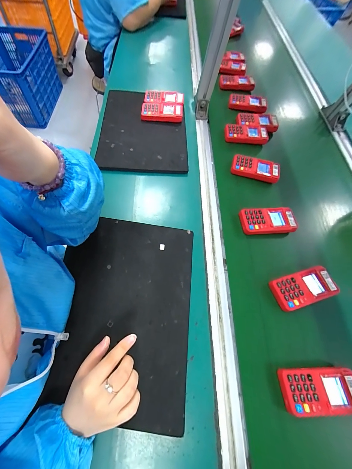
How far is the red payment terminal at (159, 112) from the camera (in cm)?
58.9
